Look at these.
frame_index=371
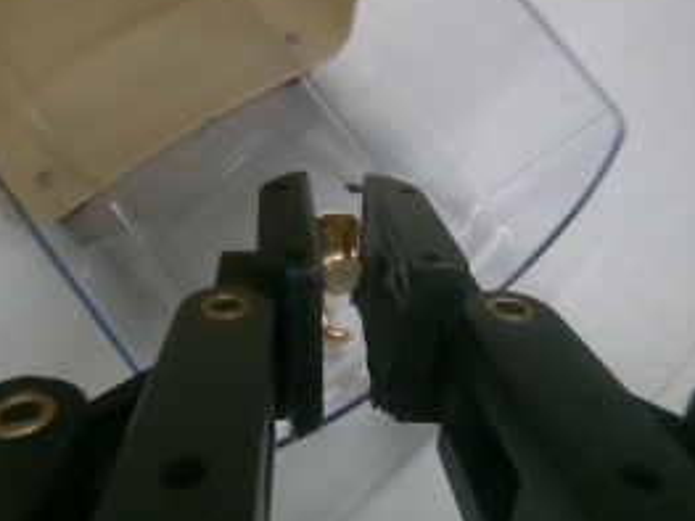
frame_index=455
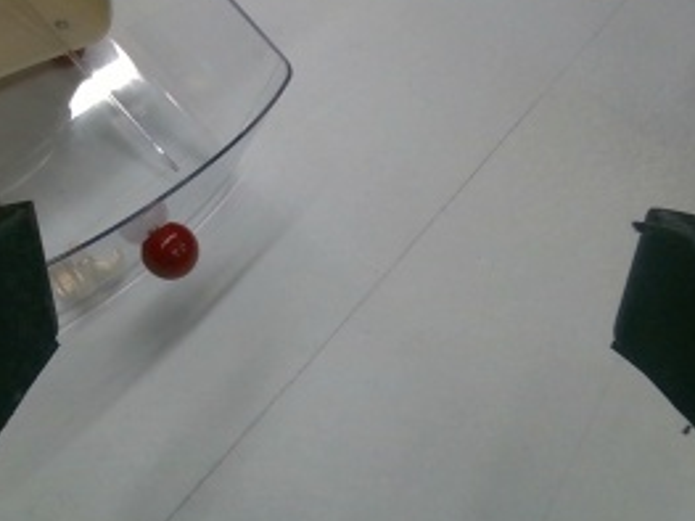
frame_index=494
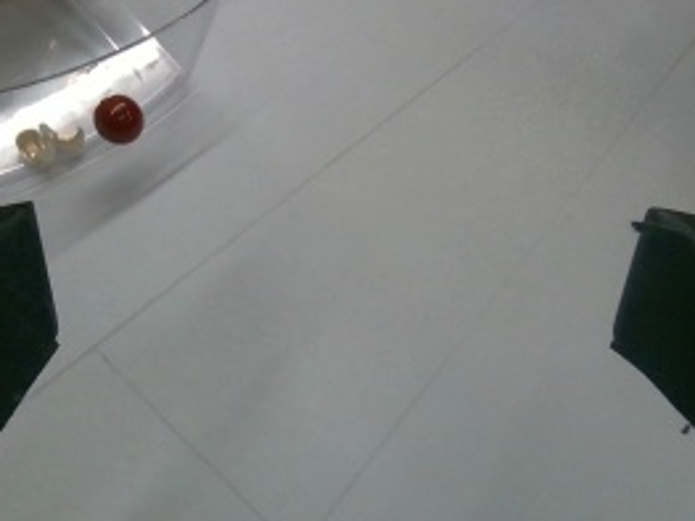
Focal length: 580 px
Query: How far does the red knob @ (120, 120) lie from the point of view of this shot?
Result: 19.7 centimeters
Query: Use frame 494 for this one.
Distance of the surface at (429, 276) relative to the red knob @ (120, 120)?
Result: 13.4 centimeters
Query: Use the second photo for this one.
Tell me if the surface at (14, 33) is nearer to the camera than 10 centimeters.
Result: no
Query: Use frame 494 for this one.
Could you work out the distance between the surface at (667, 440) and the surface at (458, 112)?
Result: 17.7 centimeters
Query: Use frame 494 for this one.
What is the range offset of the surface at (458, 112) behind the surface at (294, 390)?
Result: 10.8 centimeters
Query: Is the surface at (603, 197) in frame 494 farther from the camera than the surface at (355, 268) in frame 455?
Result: yes
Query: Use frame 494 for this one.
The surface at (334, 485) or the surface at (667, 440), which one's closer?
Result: the surface at (334, 485)
